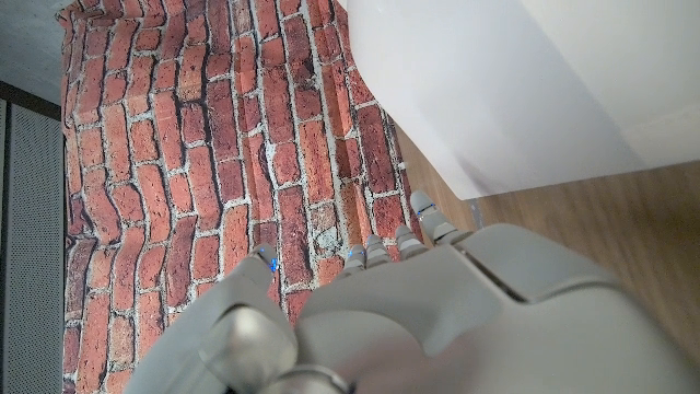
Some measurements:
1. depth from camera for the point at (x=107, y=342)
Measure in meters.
Somewhere near 0.529 m.
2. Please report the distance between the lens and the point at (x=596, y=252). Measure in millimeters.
Estimated at 114 mm.
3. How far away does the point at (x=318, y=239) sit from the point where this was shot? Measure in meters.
The point at (x=318, y=239) sits about 0.501 m away.
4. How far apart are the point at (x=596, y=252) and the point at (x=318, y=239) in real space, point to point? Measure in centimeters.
They're about 42.6 cm apart.
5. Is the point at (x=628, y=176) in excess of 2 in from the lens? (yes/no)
Yes.
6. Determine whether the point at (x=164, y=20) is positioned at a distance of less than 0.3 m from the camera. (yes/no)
No.
